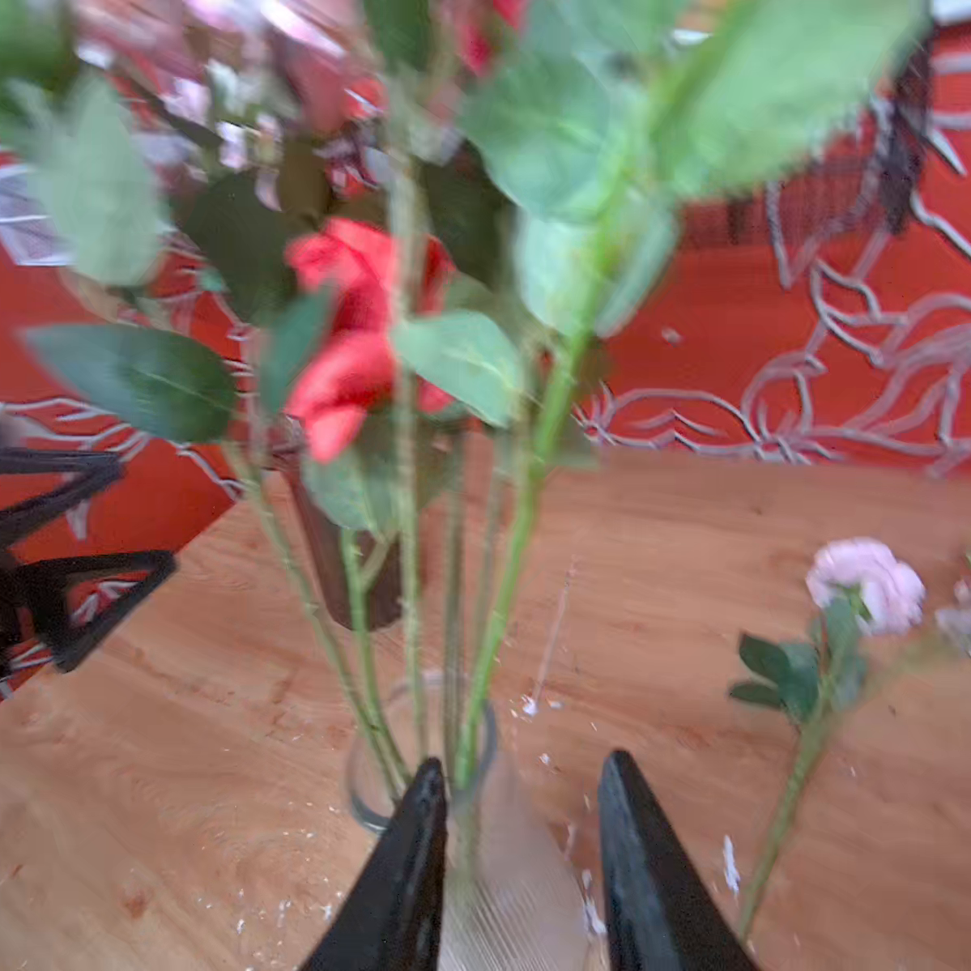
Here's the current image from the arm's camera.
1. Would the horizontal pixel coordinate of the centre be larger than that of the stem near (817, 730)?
No
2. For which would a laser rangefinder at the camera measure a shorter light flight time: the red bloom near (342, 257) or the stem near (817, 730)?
The red bloom
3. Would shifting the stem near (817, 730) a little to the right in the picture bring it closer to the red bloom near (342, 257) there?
No
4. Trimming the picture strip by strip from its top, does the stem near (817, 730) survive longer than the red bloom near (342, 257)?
Yes
